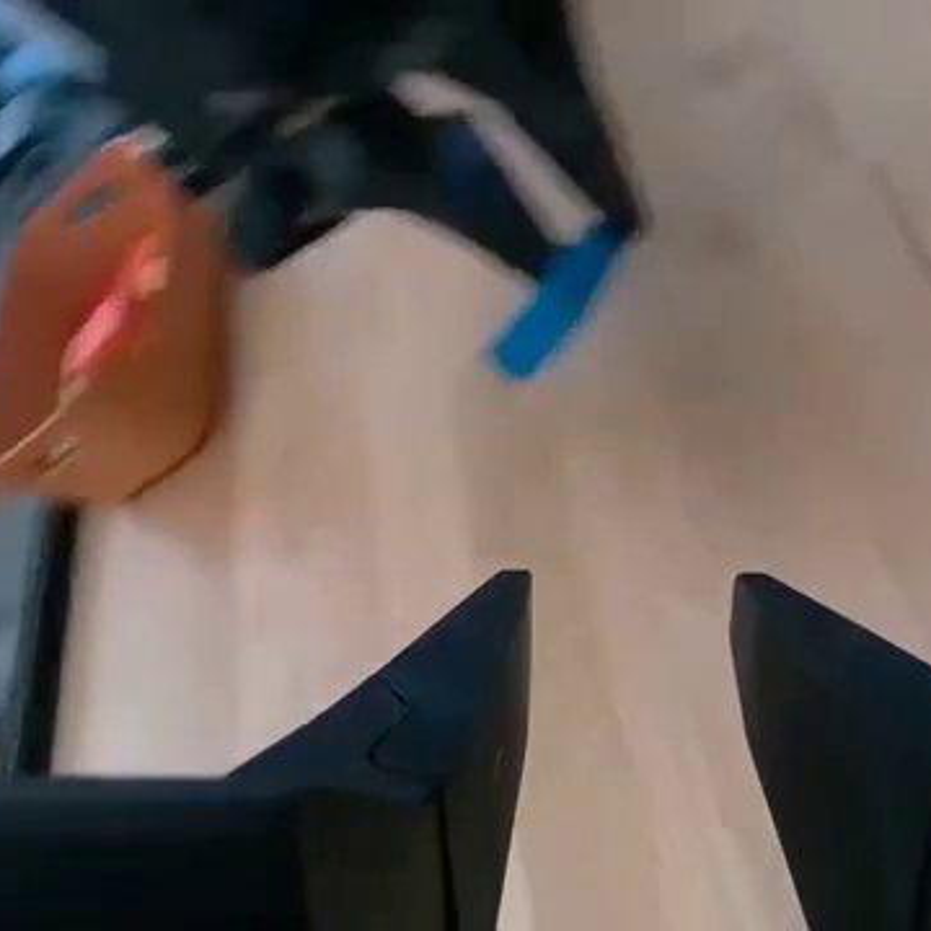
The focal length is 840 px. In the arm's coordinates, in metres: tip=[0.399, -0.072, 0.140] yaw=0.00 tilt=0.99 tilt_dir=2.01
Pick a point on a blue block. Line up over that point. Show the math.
Blue block: pixel (562, 296)
Going straight down, the gripper lands at: (906, 772)
Offset right in the image ≈ -0.046 m
Offset up in the image ≈ 0.114 m
Image right, in the arm's axes = (cos(yaw), sin(yaw)) = (cos(0.00), sin(0.00)) = (1.000, 0.000)
Image up, in the arm's axes = (-sin(yaw), cos(yaw)) = (0.000, 1.000)
Move = offset right · image right + offset up · image up = -0.046 · (1.000, 0.000) + 0.114 · (0.000, 1.000) = (-0.046, 0.114) m
Goal = tip + move = (0.399, -0.072) + (-0.046, 0.114) = (0.353, 0.042) m
Distance to move = √((-0.046)² + 0.114²) = 0.123 m
Lined up already (within 0.02 m)? 0.123 ≥ 0.02, so no
